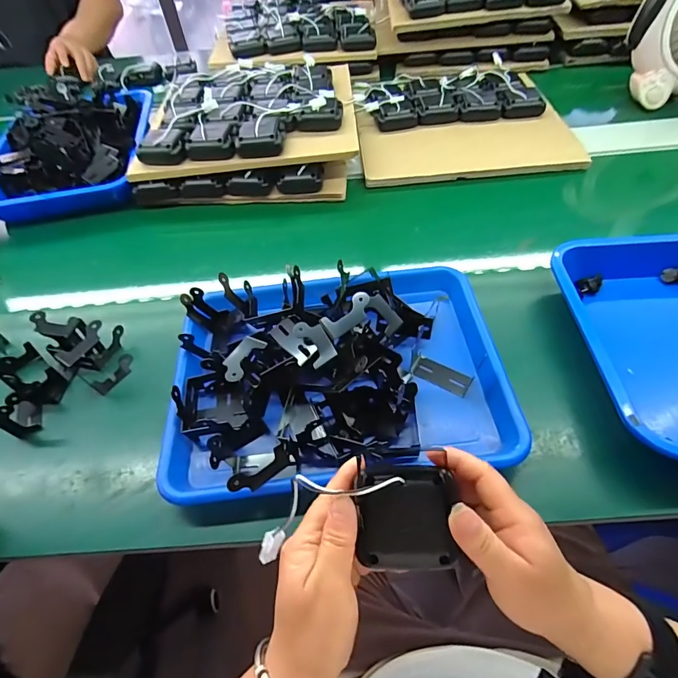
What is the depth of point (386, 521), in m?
0.26
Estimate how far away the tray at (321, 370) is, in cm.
41.9
